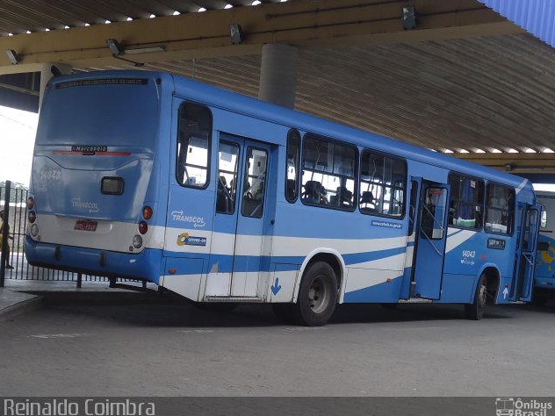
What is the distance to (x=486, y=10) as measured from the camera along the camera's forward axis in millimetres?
16136

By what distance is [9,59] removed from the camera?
2585 cm

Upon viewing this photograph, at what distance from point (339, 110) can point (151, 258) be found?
24.1 m

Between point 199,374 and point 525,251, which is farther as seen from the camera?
point 525,251

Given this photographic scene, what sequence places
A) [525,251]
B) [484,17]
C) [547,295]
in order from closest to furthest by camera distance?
[484,17]
[525,251]
[547,295]

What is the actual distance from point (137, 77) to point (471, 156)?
1274 inches

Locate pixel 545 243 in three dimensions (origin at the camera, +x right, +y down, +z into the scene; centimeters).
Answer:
(773, 102, 2329)

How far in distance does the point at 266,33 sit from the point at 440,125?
1679 centimetres

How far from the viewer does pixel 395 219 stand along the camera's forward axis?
14490 mm

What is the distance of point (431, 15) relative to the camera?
56.0ft

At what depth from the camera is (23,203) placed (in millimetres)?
14122

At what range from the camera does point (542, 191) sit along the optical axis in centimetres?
2437

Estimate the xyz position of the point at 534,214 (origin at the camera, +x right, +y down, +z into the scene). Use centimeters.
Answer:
(619, 16, 1949)

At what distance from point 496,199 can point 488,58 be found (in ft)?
22.5

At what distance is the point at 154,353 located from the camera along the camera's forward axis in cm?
886

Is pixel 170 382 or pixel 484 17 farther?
pixel 484 17

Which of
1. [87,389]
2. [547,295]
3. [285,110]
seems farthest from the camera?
[547,295]

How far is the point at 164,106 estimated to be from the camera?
33.8 feet

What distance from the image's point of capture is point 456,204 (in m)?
16.2

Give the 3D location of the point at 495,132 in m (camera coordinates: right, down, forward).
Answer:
(9.33, -3.25, 34.55)

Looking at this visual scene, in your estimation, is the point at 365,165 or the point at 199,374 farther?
the point at 365,165

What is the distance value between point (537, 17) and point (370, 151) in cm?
522

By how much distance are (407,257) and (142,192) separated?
250 inches
